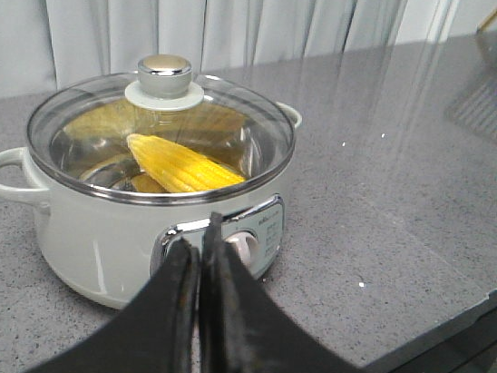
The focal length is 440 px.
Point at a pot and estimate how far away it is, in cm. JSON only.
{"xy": [107, 231], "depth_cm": 33.2}
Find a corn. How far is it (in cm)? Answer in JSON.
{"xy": [181, 170], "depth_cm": 40.8}
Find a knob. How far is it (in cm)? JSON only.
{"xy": [246, 244], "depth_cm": 34.2}
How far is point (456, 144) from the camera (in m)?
0.706
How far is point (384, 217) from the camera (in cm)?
53.7
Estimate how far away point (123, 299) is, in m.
0.362
